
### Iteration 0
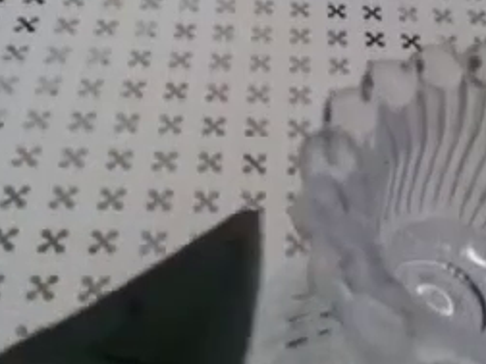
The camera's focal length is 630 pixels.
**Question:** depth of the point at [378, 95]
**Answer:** 3.1 inches


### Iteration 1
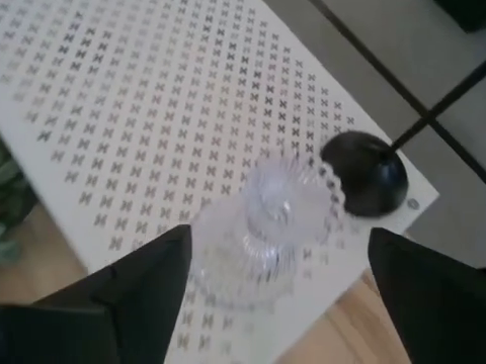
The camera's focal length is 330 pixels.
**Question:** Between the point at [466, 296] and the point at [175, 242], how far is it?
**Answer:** 2.7 inches

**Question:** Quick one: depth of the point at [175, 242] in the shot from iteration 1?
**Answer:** 3.6 inches

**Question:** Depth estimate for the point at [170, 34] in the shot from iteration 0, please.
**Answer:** 7.4 inches

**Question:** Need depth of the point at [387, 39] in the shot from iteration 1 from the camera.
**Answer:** 70.4 inches

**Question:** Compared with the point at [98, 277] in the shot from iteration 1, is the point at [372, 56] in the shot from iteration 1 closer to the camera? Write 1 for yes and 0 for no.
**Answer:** 0

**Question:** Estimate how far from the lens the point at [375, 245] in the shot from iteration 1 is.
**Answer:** 3.9 inches

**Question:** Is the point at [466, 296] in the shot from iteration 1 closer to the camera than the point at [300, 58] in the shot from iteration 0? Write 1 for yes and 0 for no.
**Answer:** 1

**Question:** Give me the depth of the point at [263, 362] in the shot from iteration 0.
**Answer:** 5.3 inches

